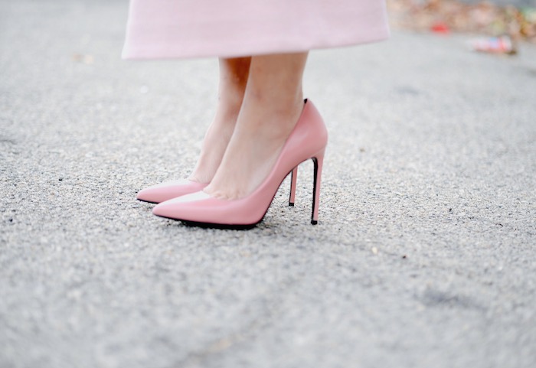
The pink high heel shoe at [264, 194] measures nine centimetres across.
